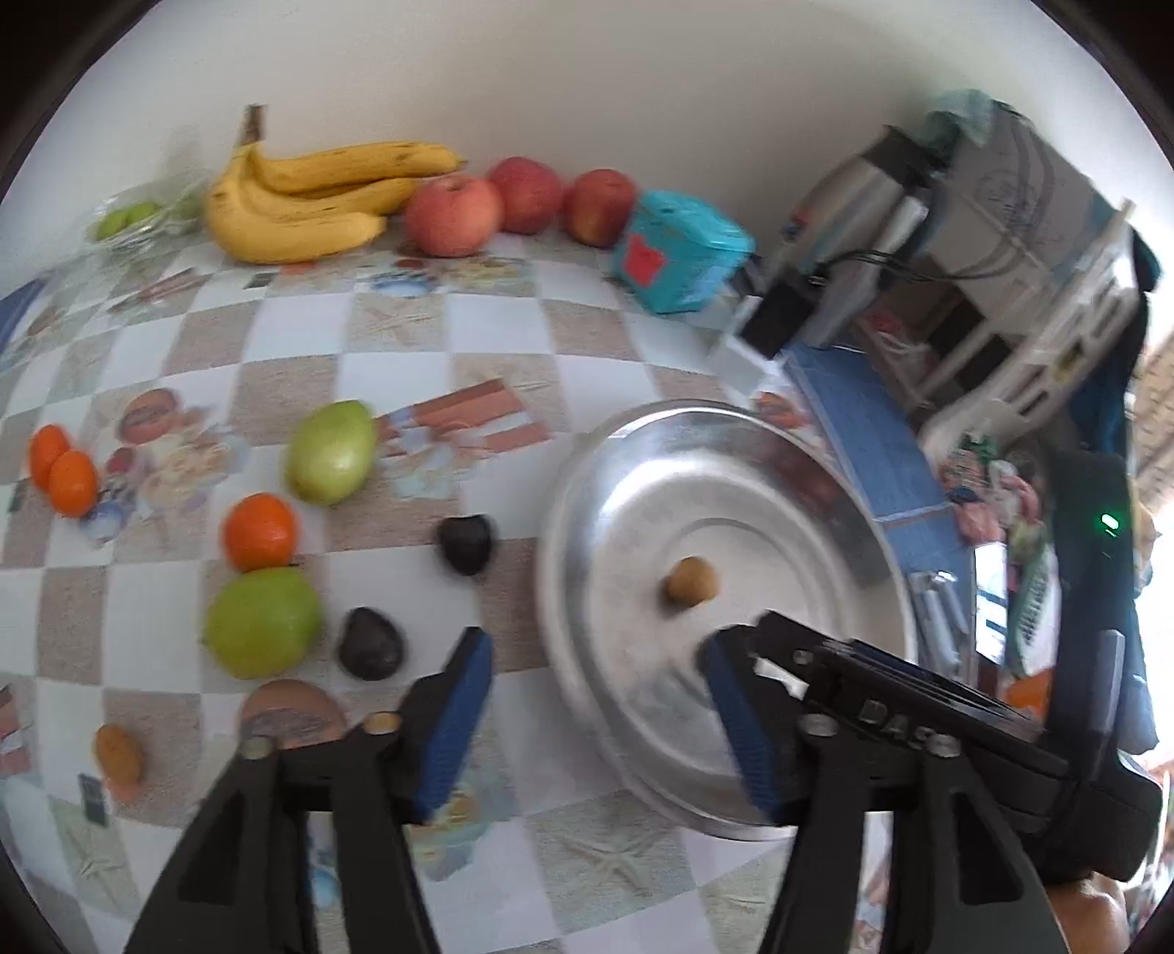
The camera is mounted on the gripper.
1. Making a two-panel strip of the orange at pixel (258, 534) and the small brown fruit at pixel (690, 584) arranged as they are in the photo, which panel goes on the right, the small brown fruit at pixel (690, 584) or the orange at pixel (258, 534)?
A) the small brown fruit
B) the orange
A)
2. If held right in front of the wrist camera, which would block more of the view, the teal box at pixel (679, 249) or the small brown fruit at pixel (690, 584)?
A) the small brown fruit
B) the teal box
B)
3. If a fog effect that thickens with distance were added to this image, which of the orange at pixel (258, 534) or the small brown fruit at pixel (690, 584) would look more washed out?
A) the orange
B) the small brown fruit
B)
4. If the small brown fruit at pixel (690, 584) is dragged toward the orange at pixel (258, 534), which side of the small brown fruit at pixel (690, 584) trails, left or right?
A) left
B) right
B)
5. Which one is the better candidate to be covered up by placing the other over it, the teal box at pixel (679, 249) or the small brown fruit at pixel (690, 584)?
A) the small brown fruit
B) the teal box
A)
